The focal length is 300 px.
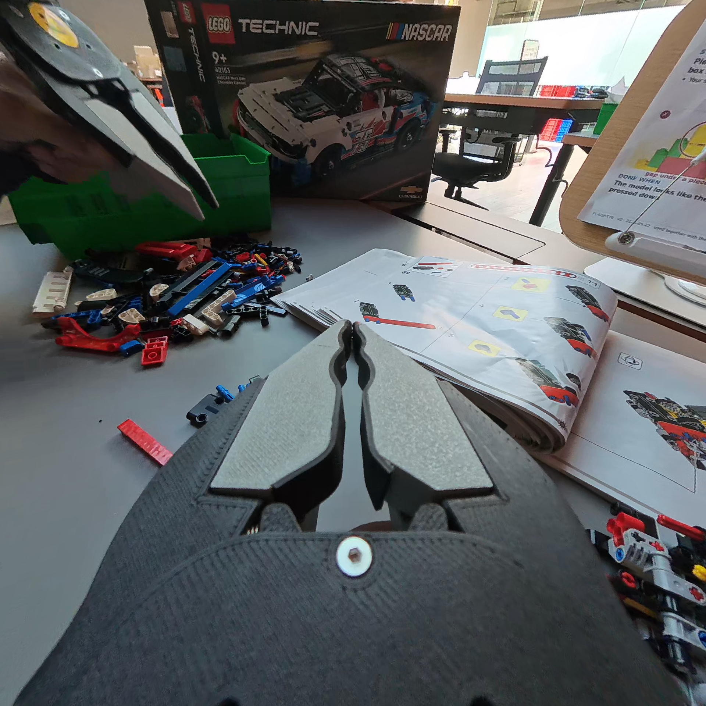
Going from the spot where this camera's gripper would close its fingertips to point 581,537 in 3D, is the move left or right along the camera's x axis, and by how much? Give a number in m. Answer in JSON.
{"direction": "right", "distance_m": 0.044}

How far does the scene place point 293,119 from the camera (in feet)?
1.699

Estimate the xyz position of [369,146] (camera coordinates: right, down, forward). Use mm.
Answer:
(30, -378, 542)

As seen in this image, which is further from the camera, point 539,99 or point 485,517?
point 539,99

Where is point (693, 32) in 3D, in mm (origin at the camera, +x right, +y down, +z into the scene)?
(305, -287, 265)

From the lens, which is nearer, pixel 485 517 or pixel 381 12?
pixel 485 517

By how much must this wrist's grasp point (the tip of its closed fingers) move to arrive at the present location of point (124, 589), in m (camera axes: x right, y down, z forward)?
(-0.037, 0.053, -0.104)

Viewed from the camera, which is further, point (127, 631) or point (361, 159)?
point (361, 159)

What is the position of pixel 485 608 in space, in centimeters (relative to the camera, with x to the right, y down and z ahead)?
(2.0, 3.8, 4.4)

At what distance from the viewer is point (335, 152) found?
551 millimetres

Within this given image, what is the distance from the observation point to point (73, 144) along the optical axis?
0.237 metres

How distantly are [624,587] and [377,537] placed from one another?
0.488 feet

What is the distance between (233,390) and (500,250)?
1.387 ft

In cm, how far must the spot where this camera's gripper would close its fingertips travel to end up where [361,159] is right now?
53.4

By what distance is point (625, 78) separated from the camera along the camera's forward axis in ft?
13.202

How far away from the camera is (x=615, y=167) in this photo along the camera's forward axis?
299 millimetres

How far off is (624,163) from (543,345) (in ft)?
0.767

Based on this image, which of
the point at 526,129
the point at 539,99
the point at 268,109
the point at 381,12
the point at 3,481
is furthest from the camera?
the point at 526,129

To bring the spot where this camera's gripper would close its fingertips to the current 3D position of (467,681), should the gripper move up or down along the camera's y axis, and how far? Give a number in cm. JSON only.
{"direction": "down", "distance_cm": 5.6}

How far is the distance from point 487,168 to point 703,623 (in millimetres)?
2539

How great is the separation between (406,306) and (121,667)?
0.942ft

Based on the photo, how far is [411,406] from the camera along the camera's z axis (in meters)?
0.086

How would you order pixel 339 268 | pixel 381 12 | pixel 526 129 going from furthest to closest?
pixel 526 129, pixel 381 12, pixel 339 268

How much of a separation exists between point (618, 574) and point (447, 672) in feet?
0.478

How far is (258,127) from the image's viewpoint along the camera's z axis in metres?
0.526

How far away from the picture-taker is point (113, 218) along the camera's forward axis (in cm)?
36.5

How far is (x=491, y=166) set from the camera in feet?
6.810
